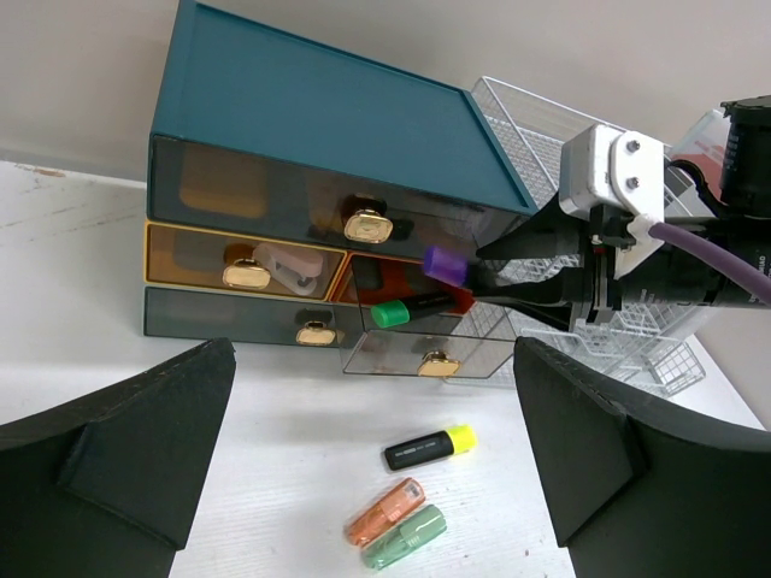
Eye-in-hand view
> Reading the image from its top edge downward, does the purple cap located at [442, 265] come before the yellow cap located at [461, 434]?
Yes
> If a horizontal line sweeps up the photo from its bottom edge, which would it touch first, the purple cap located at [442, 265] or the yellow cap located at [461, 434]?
The yellow cap
